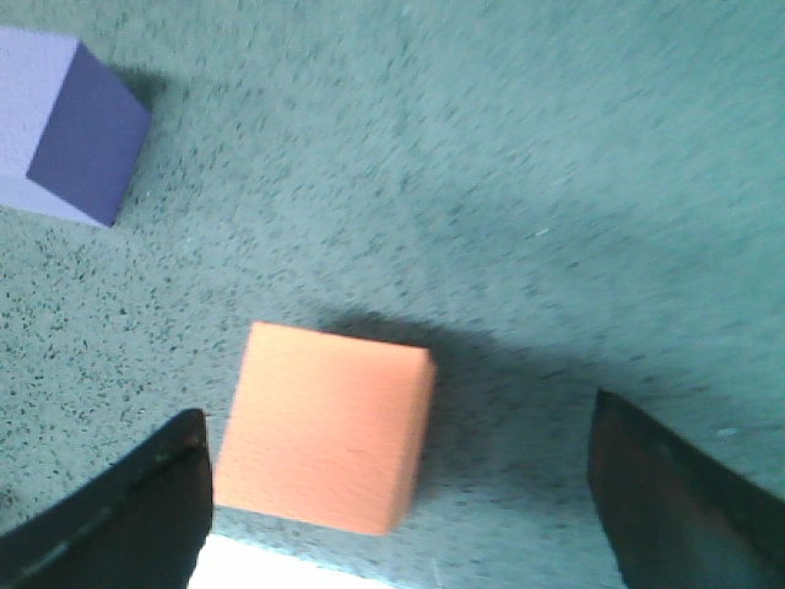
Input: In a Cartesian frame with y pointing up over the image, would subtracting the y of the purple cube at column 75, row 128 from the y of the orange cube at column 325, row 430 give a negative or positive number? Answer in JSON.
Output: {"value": "negative"}
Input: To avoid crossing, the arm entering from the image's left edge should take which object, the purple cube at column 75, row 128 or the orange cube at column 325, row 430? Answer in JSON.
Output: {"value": "the purple cube"}
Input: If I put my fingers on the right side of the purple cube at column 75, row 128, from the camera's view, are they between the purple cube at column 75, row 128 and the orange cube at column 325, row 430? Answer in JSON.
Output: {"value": "yes"}
